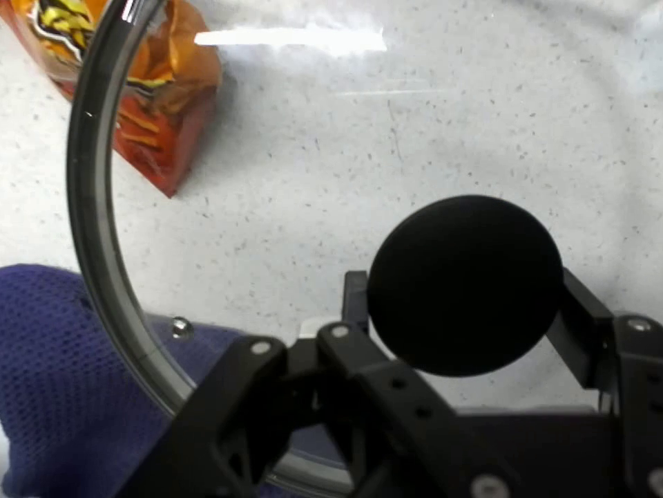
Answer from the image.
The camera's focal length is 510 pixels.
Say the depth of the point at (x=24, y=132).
I'd say 28.4 centimetres.

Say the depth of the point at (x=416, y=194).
I'd say 28.0 centimetres.

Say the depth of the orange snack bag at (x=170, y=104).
I'd say 24.4 centimetres.

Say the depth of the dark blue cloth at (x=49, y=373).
I'd say 27.8 centimetres.

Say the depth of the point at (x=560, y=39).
I'd say 25.0 centimetres.

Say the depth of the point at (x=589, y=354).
I'd say 13.0 centimetres.

